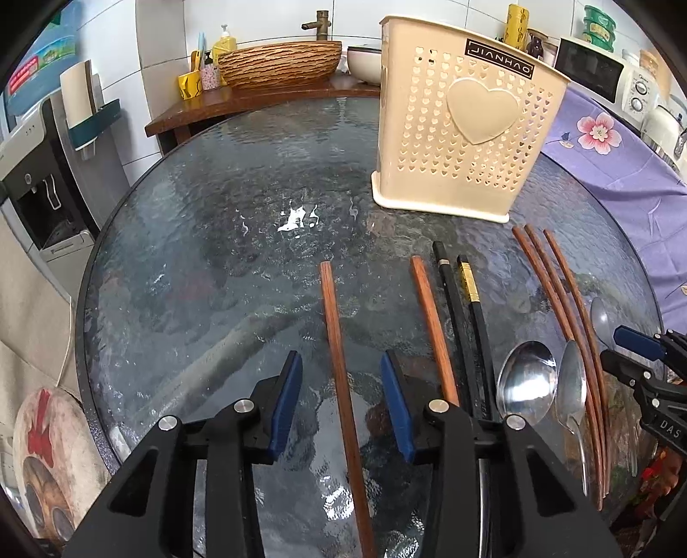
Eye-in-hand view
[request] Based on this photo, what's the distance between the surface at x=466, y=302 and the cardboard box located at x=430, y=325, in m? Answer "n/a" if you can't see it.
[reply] n/a
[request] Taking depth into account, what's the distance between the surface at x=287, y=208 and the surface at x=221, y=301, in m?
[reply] 0.099 metres.
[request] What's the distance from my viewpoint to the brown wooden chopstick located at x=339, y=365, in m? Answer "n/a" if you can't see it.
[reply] 0.129 metres.
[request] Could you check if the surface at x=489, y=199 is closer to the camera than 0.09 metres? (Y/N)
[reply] N.
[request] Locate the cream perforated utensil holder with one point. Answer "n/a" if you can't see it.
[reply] x=466, y=133
